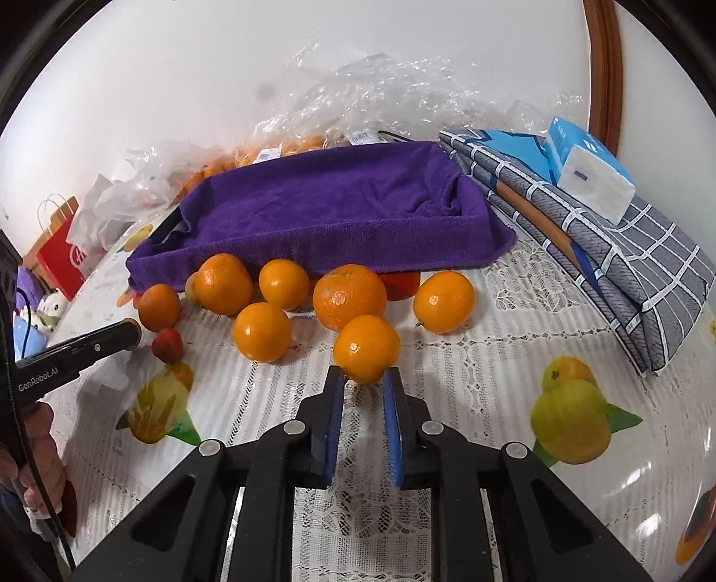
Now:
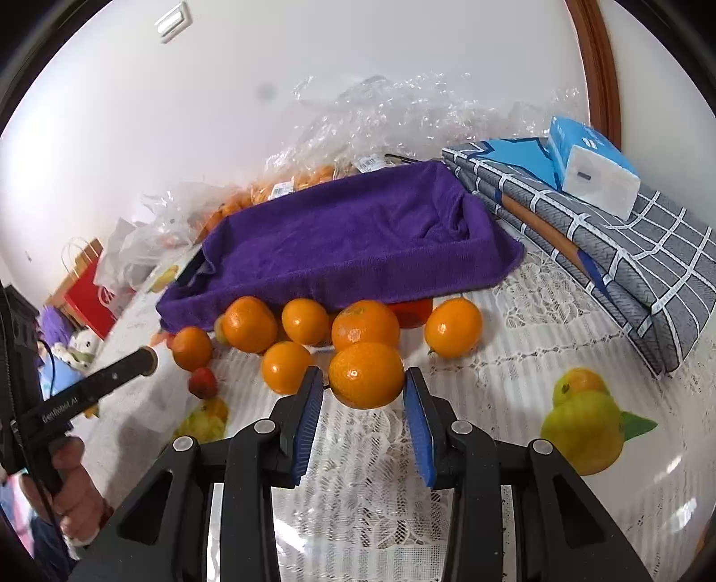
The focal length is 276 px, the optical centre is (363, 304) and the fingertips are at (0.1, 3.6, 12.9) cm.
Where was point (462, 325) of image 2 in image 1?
[455, 300]
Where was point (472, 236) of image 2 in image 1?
[467, 214]
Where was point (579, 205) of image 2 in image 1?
[574, 201]
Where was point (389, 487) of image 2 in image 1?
[372, 469]
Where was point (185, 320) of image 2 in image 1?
[155, 278]
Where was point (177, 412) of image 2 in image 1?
[138, 374]
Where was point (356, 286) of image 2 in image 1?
[342, 251]
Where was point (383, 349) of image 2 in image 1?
[378, 323]
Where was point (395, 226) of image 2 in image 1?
[383, 200]
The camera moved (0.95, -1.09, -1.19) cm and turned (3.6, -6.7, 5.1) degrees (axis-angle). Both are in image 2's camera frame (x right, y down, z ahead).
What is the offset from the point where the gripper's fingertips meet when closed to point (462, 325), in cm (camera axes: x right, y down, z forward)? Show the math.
In image 1: (455, 300)
Lens distortion: small
With the camera's turn undone = (455, 300) rotated by (-3.6, 6.7, -5.1) degrees = (492, 308)
Parallax in x = 492 − 462 = 30 px
Pixels from centre = 492 − 363 = 129 px
Depth = (focal length × move right − pixels from centre × move ahead) ÷ parallax = (276 × 0.95 − 129 × (-1.19)) ÷ 30 = (262.2 − (-153.51)) ÷ 30 = 415.71 ÷ 30 = 13.9 cm
Right of the camera ≈ 5.3 cm
Down from the camera ≈ 1.1 cm
Offset = (right, down, depth) − fingertips = (5.3, 1.1, 13.9) − (0.1, 3.6, 12.9) = (5.2, -2.5, 1.0) cm
Between the fingers? no
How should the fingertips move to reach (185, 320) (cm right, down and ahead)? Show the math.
In image 1: (155, 278)
Lens distortion: too large to triangulate
Depth by eye ≈ 23.7 cm
Right of the camera ≈ -17.9 cm
Down from the camera ≈ 1.6 cm
Offset = (right, down, depth) − fingertips = (-17.9, 1.6, 23.7) − (0.1, 3.6, 12.9) = (-18.0, -2.0, 10.8) cm
Between the fingers? no
